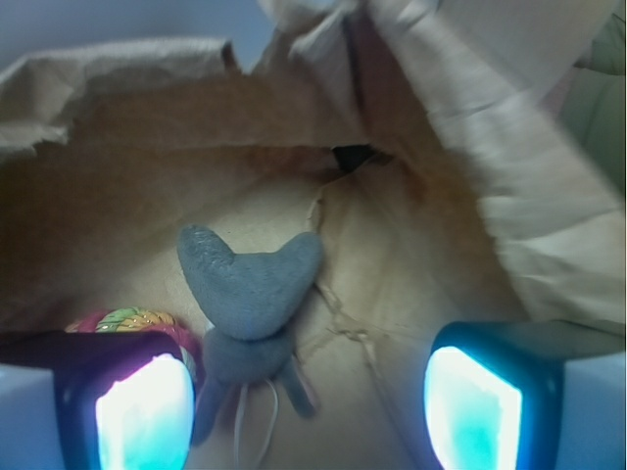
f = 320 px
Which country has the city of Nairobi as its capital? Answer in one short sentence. Nairobi is the capital of Kenya.
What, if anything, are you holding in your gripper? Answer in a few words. Nothing
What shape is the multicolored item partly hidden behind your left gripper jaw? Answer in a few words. Round, like a ball
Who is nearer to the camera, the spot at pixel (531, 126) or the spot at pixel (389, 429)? spot at pixel (531, 126)
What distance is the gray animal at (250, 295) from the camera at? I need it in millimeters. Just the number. 116
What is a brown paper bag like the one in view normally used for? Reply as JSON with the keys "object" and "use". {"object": "brown paper bag", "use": "carrying or storing items"}
